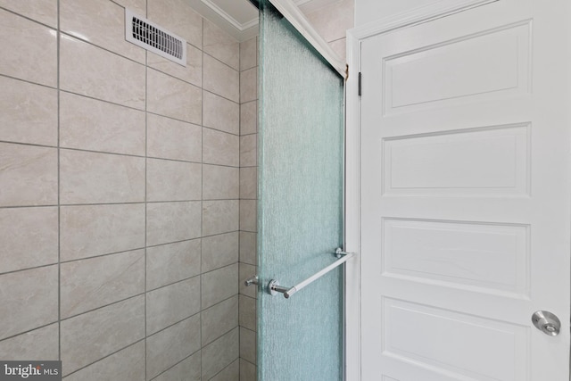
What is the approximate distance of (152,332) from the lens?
4.35 ft

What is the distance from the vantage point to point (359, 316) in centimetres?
124

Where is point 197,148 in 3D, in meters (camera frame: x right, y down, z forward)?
(-0.54, -0.26, 1.56)

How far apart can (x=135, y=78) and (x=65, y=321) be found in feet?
3.61

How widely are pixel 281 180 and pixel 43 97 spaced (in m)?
0.96

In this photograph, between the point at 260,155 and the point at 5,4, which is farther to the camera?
the point at 5,4

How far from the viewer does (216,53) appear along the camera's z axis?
1660mm

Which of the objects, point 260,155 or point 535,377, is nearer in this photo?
point 260,155

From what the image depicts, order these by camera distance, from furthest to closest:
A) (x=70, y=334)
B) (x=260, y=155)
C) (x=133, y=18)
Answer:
(x=133, y=18), (x=70, y=334), (x=260, y=155)

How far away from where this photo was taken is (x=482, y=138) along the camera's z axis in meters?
0.99

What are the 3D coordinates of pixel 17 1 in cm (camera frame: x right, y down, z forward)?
(-94, -67, 90)

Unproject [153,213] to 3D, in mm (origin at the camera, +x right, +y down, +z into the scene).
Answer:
(-689, 121, 1334)

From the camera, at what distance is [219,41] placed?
5.52 feet

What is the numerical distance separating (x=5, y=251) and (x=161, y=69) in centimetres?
103

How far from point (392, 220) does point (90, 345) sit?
1432 millimetres

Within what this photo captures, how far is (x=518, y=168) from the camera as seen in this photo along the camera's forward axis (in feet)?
3.05

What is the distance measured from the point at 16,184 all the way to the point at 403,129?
152cm

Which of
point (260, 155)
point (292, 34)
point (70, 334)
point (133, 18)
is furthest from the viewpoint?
point (133, 18)

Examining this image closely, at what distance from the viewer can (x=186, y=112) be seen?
1.48 metres

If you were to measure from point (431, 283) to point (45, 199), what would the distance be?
1579 mm

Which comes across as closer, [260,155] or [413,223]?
[260,155]

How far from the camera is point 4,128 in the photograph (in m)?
0.88

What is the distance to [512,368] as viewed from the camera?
940 mm
